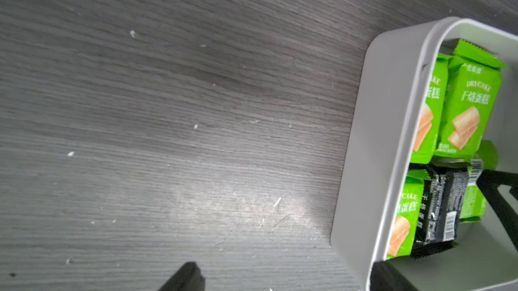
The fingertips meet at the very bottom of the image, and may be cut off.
(1) For this image, determine the depth of the green cookie packet at (405,223). A rough figure will do.
Solution: I'd say 180 mm.
(2) Is the gripper to the left of the green cookie packet at (405,223) in the image? Reply YES or NO.
Solution: YES.
